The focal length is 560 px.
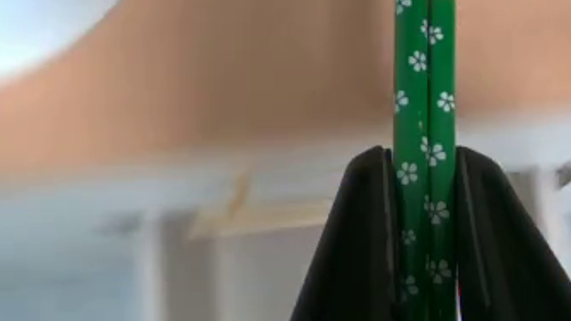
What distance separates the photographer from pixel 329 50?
0.209 metres

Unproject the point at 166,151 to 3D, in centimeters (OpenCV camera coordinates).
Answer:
(-4.1, -0.3, 21.0)

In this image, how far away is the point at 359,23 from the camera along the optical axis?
0.689 ft

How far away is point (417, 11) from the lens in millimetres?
133

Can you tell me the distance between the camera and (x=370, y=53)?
0.206 m

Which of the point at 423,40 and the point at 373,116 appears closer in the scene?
the point at 423,40

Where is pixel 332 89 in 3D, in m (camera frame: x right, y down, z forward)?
(0.018, -0.026, 0.205)

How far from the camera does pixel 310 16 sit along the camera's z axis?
0.214 meters

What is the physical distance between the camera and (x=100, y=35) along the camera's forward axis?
0.746 ft

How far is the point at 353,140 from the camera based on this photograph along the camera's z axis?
0.201 m

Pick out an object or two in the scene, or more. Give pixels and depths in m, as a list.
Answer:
- chopsticks [417,45]: 0.131 m

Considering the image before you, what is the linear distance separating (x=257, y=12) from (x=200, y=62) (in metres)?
0.028

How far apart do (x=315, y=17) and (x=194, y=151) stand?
0.067 m

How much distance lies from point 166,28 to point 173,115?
0.035 m

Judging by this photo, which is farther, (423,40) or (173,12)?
(173,12)

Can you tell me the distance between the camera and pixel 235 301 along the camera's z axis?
0.582 metres

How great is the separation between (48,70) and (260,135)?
0.284 ft
